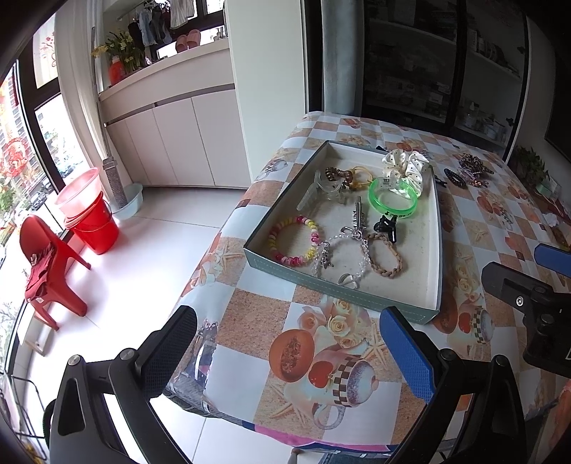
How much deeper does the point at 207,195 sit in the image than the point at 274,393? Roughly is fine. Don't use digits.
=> one hundred twelve centimetres
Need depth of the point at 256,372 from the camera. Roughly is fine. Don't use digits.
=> eighteen centimetres
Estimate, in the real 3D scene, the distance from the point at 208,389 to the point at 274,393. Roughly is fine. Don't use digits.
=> six centimetres
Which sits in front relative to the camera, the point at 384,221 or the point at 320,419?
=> the point at 320,419
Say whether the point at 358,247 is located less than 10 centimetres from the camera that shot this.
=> nope
